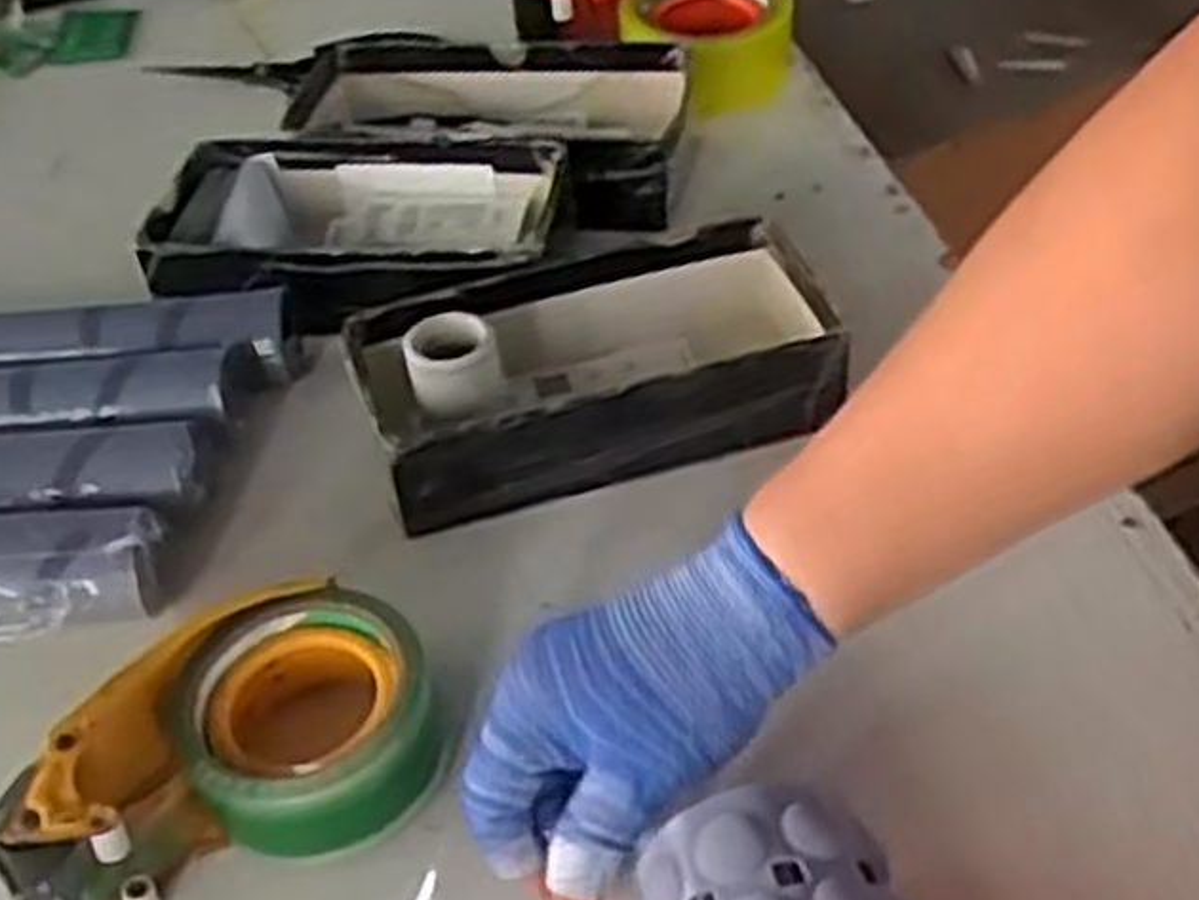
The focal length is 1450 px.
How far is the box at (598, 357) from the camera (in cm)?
67.5
